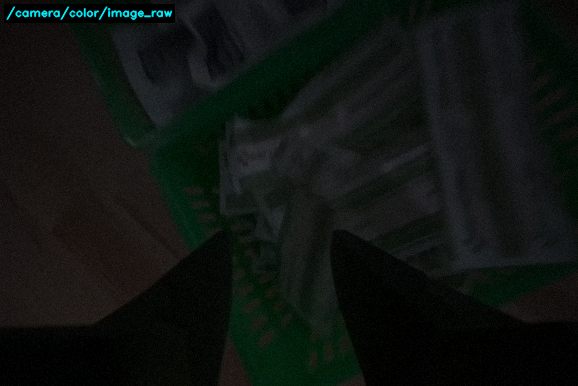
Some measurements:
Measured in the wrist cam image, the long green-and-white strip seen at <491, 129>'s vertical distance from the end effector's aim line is one inch up.
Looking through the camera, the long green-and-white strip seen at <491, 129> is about five inches away.
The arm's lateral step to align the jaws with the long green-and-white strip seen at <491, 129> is three inches to the right.
